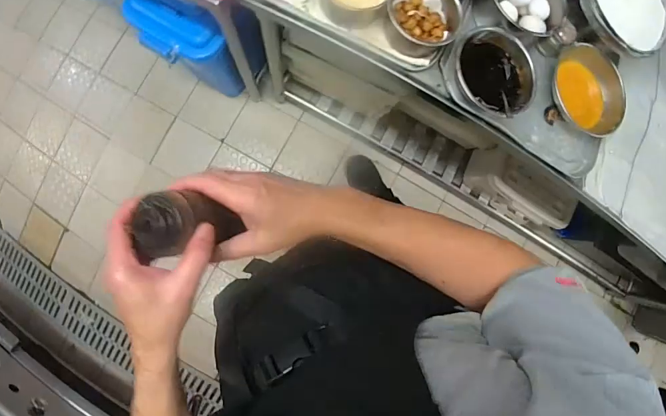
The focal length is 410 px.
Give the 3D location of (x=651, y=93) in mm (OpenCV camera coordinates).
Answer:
(753, -235, 714)

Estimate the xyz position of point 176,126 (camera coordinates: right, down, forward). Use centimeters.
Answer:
(-60.8, -31.5, 149.7)

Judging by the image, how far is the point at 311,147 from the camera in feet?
5.15

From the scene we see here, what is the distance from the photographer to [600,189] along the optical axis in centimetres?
69.6

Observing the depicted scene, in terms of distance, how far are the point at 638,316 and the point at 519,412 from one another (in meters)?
2.17

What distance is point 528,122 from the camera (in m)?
0.68

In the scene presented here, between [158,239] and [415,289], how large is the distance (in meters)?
0.25

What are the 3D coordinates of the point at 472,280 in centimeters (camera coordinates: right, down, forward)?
(13.7, 7.2, 38.3)

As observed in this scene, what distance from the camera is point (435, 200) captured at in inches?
64.54

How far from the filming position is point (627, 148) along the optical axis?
2.310 feet

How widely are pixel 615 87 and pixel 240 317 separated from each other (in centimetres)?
79.1

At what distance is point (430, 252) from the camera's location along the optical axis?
38.7 centimetres

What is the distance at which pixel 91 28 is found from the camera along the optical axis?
1.52 meters

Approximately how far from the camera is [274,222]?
1.309 feet

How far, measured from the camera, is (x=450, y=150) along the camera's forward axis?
1438mm
